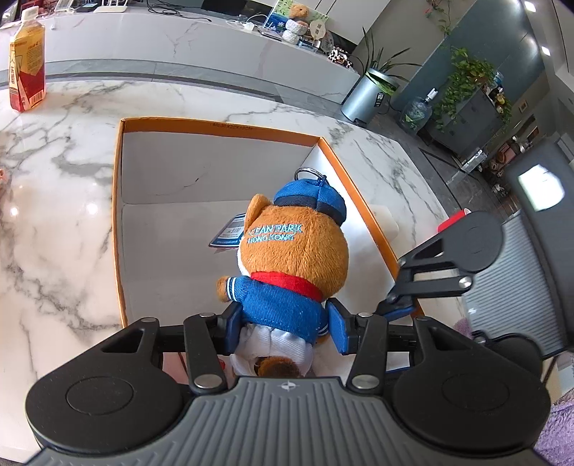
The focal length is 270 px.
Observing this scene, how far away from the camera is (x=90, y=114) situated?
299 mm

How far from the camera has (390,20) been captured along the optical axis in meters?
1.457

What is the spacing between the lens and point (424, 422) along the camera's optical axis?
0.042 metres

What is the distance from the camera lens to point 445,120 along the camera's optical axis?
2.260m

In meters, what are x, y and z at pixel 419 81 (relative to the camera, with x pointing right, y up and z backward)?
(1.270, 1.531, -2.016)

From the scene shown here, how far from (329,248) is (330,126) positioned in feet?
1.765

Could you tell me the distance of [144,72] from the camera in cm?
108.9

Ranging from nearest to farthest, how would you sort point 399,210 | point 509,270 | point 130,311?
point 509,270 → point 130,311 → point 399,210

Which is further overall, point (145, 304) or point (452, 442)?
point (145, 304)

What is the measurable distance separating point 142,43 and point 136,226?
4.971 ft

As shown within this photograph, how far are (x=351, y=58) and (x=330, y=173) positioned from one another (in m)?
2.036

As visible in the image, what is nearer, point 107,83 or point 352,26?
point 107,83

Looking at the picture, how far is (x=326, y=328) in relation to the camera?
0.130 metres

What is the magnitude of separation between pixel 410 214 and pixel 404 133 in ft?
7.195

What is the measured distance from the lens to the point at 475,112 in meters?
2.190

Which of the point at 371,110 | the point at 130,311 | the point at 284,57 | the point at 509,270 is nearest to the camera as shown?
the point at 509,270

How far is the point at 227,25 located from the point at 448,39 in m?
1.955

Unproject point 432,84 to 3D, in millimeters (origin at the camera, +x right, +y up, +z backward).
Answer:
(1439, 1548, -2051)

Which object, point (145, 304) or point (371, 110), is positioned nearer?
point (145, 304)

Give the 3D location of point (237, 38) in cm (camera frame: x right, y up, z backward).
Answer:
(-29.9, 119.4, -123.5)

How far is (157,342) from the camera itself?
7.8cm

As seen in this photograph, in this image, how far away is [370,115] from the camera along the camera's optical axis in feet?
5.762

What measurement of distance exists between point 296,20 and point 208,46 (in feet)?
2.073
